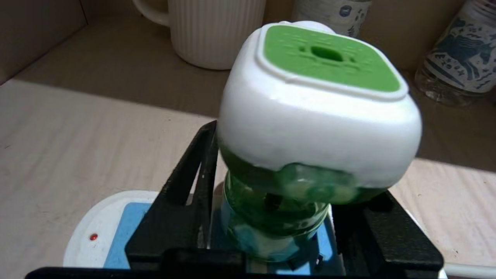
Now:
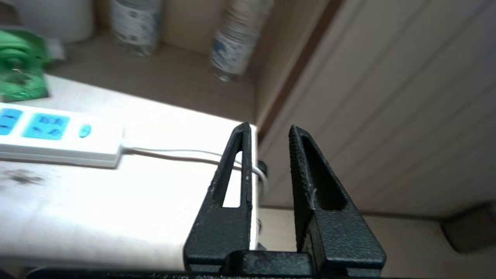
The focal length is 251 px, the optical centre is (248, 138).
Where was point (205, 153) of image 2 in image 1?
out of view
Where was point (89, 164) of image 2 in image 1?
out of view
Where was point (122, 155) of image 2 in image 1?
out of view
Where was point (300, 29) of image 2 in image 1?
out of view
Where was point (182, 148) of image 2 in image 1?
out of view
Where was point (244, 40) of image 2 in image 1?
out of view
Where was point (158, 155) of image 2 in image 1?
out of view
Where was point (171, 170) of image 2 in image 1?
out of view
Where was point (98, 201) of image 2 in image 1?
out of view
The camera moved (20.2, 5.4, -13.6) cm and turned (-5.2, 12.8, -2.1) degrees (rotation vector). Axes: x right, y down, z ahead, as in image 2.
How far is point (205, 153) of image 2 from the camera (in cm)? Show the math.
Same point in image 1: out of view, so can't triangulate
Depth by eye ≈ 31.9 cm
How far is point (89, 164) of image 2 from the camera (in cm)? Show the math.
Same point in image 1: out of view, so can't triangulate
Depth by eye ≈ 26.4 cm
